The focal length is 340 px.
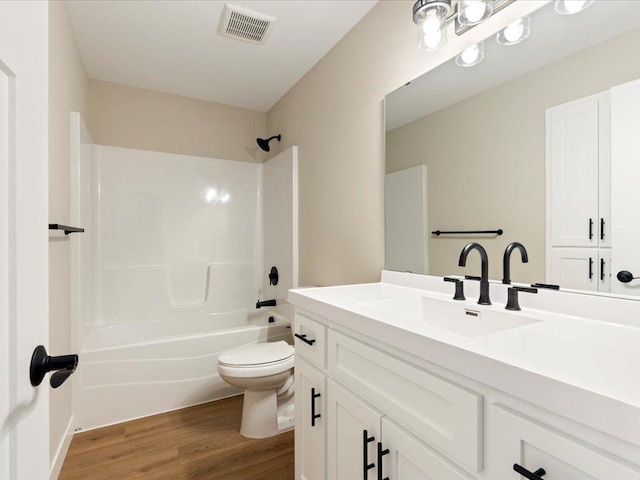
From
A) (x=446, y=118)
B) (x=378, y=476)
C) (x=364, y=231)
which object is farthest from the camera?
(x=364, y=231)

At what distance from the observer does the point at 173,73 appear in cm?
270

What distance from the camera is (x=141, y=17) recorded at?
2.02 metres

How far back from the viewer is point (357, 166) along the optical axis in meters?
2.06

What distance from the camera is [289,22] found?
2.04 metres

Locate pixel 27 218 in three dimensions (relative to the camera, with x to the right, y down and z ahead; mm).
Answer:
(-495, -36, 581)

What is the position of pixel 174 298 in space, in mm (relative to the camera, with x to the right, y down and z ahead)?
(-1322, 531, 3117)

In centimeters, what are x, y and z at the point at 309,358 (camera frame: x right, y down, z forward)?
(-4, 48, 138)

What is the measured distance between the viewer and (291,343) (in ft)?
9.38

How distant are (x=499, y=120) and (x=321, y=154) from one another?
131cm

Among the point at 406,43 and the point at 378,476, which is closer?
the point at 378,476

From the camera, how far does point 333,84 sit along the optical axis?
2297mm

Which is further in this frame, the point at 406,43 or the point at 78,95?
the point at 78,95

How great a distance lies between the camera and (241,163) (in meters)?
3.43

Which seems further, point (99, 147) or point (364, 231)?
point (99, 147)

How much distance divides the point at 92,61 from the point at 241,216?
1666 mm

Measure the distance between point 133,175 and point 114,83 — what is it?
0.76 m

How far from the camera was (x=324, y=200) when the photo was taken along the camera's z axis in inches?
94.7

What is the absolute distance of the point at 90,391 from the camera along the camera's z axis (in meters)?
2.22

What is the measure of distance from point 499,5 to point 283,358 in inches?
78.4

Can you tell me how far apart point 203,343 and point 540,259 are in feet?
7.29

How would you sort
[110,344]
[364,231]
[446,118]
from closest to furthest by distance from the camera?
[446,118]
[364,231]
[110,344]

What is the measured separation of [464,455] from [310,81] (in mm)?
2533
